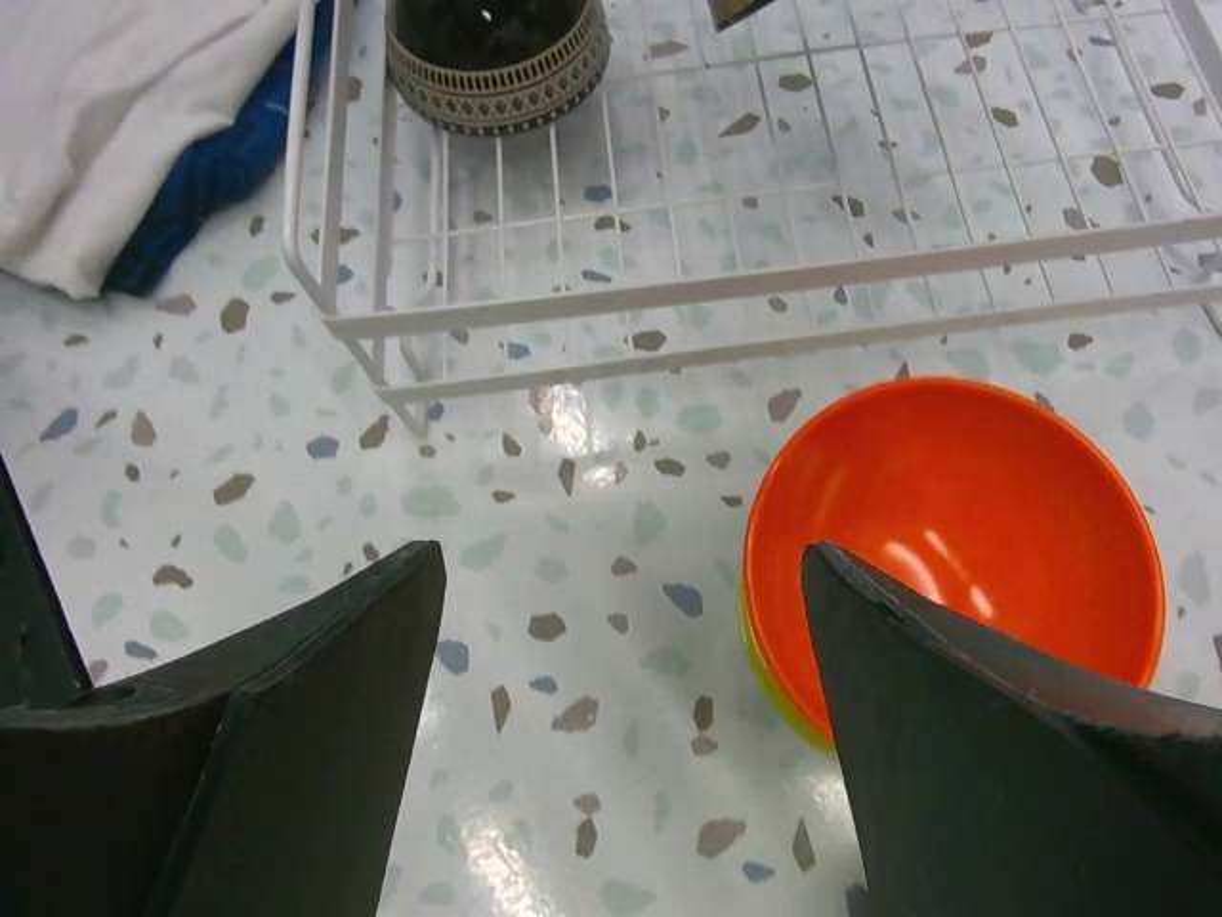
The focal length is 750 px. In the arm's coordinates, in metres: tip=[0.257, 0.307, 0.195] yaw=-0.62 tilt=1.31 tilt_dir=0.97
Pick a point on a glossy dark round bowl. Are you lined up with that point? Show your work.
Glossy dark round bowl: at (485, 67)
Spot straight below the gripper: (649, 692)
Error right in the picture ≈ -0.067 m
Error up in the picture ≈ 0.259 m
Picture right, in the arm's axes = (cos(yaw), sin(yaw)) = (cos(-0.62), sin(-0.62)) = (0.814, -0.581)
Picture up, in the arm's axes = (-sin(yaw), cos(yaw)) = (0.581, 0.814)
Move = error right × picture right + error up × picture up = -0.067 × (0.814, -0.581) + 0.259 × (0.581, 0.814) = (0.096, 0.250) m
Target = tip + move = (0.257, 0.307) + (0.096, 0.250) = (0.353, 0.557) m
Distance to move = √(0.096² + 0.250²) = 0.268 m
Lined up (within 0.02 m)? 0.268 ≥ 0.02, so no
